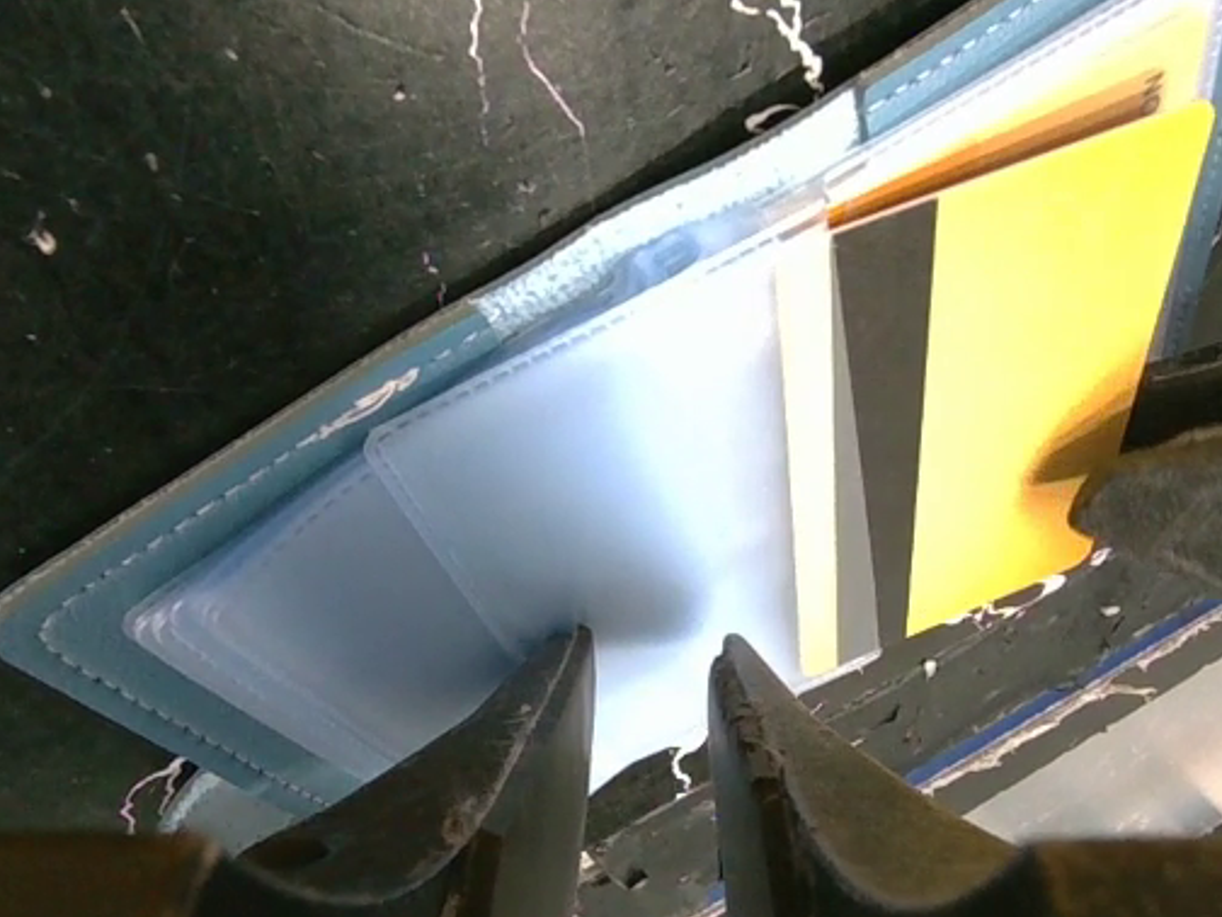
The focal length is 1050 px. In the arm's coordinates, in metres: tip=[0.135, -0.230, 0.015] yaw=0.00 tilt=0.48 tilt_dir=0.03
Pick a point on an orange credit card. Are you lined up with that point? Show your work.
Orange credit card: at (1043, 382)
Going straight down, the gripper lands at: (631, 625)
Error right in the image ≈ 0.060 m
Error up in the image ≈ 0.028 m
Image right, in the arm's axes = (cos(yaw), sin(yaw)) = (cos(0.00), sin(0.00)) = (1.000, 0.000)
Image up, in the arm's axes = (-sin(yaw), cos(yaw)) = (0.000, 1.000)
Move = error right × image right + error up × image up = 0.060 × (1.000, 0.000) + 0.028 × (0.000, 1.000) = (0.060, 0.028) m
Goal = tip + move = (0.135, -0.230) + (0.060, 0.028) = (0.195, -0.202) m
Length of the move = √(0.060² + 0.028²) = 0.066 m
Lined up (within 0.02 m)? 0.066 ≥ 0.02, so no
